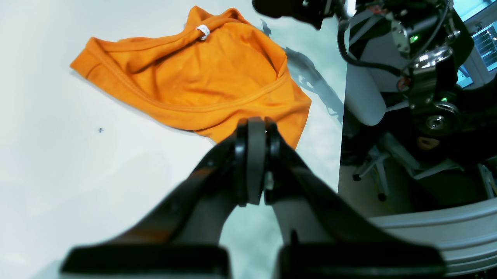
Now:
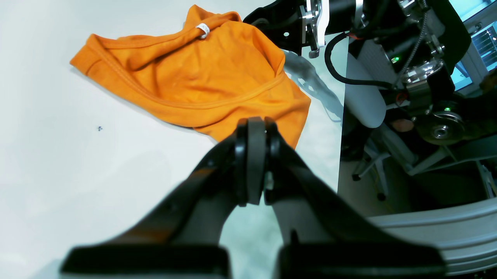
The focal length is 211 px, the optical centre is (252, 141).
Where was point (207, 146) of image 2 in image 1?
[207, 147]
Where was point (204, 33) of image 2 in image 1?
[204, 35]
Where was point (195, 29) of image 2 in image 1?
[195, 31]
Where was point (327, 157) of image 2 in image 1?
[327, 157]
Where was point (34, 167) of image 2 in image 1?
[35, 169]
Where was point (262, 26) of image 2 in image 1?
moved
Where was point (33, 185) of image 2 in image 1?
[34, 186]
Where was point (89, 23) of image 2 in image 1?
[89, 26]
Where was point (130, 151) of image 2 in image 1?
[130, 152]
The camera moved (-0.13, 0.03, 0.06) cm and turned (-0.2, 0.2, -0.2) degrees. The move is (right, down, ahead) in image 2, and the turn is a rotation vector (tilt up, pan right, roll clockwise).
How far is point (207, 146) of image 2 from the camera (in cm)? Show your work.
In image 1: (207, 147)
Lens distortion: small
Without the rotation = (207, 147) rotated by (0.2, -0.2, 0.2) degrees = (206, 146)
Shift in x = 206 − 207 = -1 px, too small to triangulate
Depth by eye ≈ 22.2 cm
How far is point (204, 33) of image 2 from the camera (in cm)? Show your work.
In image 1: (204, 35)
Lens distortion: small
Without the rotation = (204, 35) rotated by (0.2, -0.2, 0.2) degrees = (204, 34)
Shift in y = 34 − 33 = 1 px, too small to triangulate
Depth by eye ≈ 25.9 cm
